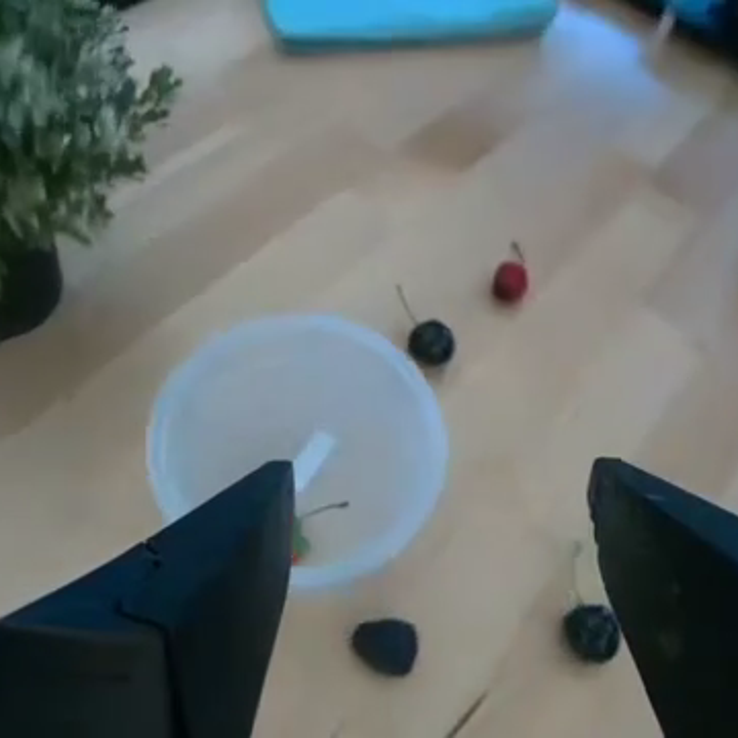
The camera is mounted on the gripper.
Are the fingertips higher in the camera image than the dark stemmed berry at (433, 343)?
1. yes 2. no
2
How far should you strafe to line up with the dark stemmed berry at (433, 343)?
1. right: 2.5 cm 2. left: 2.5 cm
1
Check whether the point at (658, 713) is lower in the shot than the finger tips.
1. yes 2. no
1
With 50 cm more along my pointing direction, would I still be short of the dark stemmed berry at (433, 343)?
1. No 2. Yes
1
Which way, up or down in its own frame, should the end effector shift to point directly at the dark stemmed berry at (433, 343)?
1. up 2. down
2
